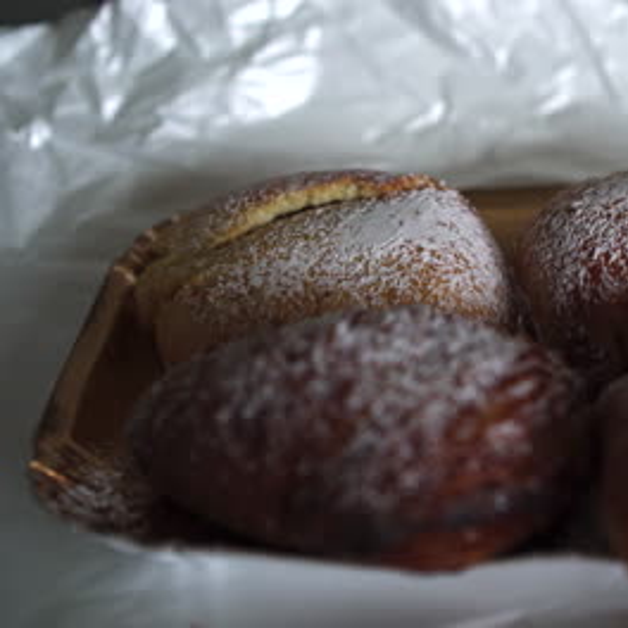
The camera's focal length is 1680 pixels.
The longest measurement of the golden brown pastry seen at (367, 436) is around 8.9 cm.
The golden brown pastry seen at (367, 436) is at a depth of 33.0 cm.
